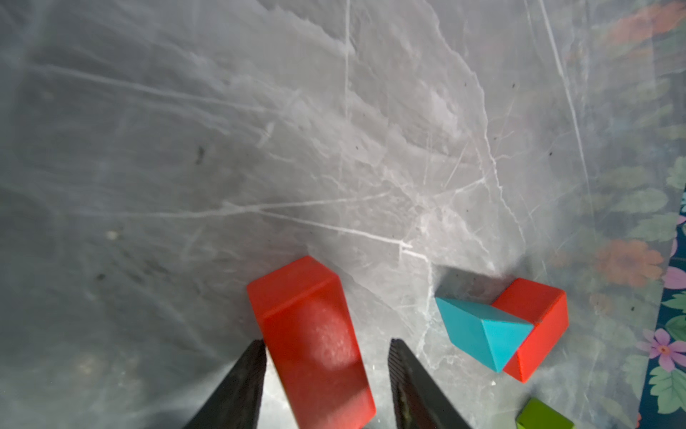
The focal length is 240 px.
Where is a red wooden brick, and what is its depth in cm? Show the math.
Location: (296, 297)
Edges: (274, 363), (354, 334)
Span in pixels = sqrt((354 - 274)**2 + (363 - 334)**2) = 85 px
Real span ~ 2.8 cm
Distance from the camera = focal length * real span / span in pixels = 240 * 2.8 / 85 = 7.9 cm
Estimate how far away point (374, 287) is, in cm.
12.7
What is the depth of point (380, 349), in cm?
13.2
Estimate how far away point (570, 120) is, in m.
0.201
